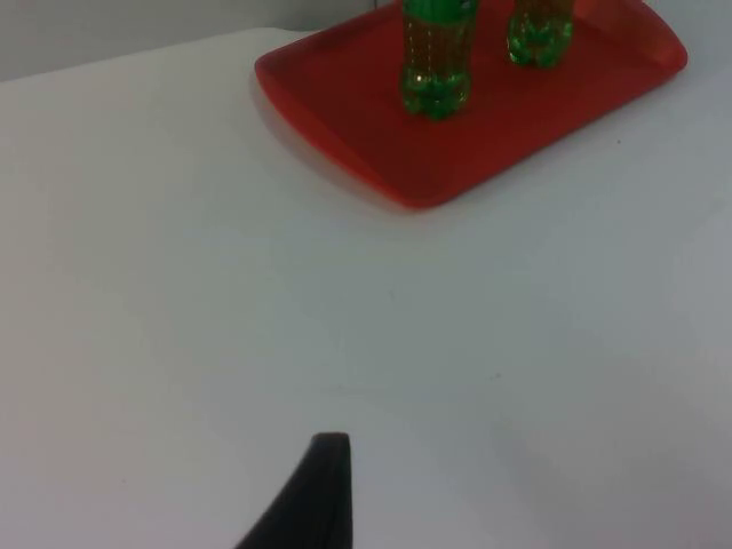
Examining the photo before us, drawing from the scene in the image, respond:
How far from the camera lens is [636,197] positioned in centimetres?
57.4

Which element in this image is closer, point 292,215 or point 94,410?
point 94,410

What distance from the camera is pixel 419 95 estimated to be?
0.62 meters

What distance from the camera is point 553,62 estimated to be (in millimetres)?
684

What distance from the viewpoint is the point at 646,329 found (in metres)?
0.49

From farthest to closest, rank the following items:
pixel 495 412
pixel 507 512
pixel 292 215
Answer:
1. pixel 292 215
2. pixel 495 412
3. pixel 507 512

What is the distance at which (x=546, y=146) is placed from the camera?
2.008 ft

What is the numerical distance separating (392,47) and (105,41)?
28.2 centimetres

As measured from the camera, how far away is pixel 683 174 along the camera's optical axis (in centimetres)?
59.1

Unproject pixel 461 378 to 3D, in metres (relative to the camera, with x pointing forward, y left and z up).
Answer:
(0.464, -0.060, -0.060)

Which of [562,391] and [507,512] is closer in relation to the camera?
[507,512]

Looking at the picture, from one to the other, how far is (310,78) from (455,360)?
1.119 ft

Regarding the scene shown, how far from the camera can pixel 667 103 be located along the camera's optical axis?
25.73 inches

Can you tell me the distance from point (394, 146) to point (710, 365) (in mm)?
303

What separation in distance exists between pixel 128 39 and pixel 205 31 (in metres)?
0.08

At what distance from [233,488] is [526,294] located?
0.799 ft

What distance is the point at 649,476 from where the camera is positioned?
42.0 centimetres

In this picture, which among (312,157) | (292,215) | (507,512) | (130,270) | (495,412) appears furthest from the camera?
(312,157)

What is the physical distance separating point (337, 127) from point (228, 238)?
0.15m

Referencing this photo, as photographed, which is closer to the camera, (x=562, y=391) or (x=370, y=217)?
(x=562, y=391)

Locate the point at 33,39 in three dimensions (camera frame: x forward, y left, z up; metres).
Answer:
(0.664, 0.316, 0.232)

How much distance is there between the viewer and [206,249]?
0.54m

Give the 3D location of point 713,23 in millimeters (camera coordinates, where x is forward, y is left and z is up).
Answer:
(742, -359, 277)
